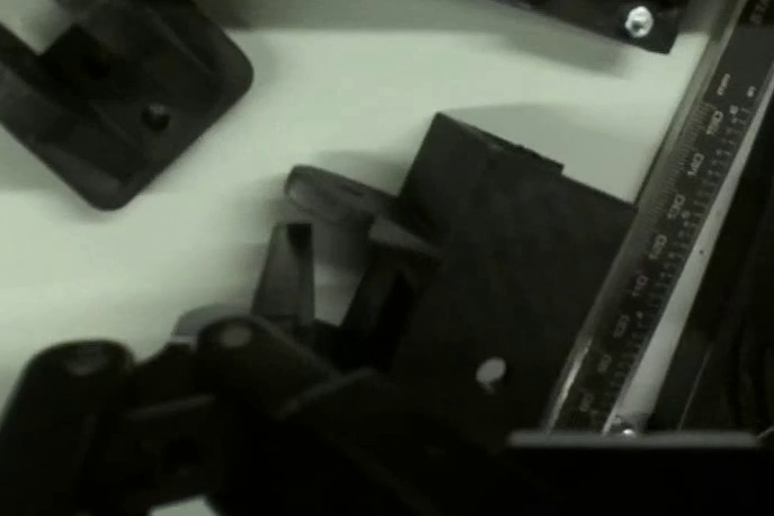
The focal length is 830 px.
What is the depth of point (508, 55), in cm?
17.5
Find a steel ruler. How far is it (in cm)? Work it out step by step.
Position in the image: (695, 166)
Edges: (687, 105), (748, 133)
Span in pixels = sqrt((748 - 687)**2 + (133 - 105)**2) = 67 px
Physical span ~ 1.5 cm
Depth = focal length * physical span / span in pixels = 830 * 1.5 / 67 = 18.6 cm
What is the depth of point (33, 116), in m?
0.137
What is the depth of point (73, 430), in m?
0.094
